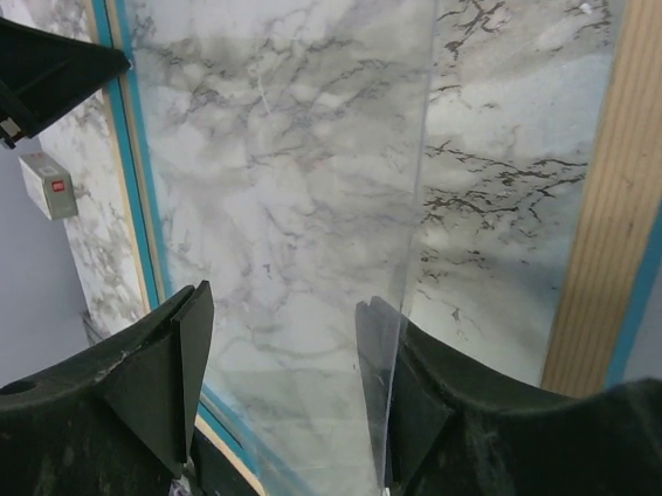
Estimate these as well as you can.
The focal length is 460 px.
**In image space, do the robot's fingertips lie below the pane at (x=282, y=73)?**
Yes.

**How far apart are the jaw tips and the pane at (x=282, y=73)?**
About 11.0 centimetres.

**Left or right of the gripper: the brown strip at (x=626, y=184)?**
Easy: right.

